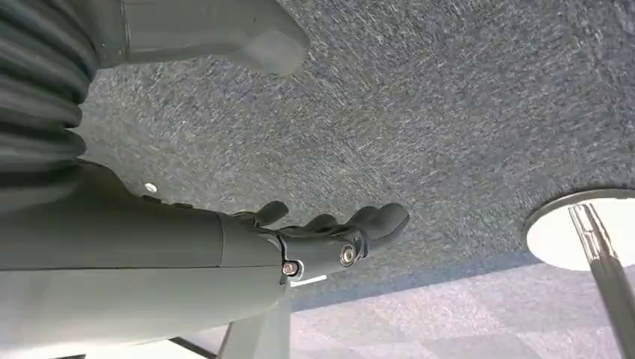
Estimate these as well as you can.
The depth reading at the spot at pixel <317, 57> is 640 mm.
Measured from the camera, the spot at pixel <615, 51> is 529 mm away.
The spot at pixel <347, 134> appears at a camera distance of 749 mm.
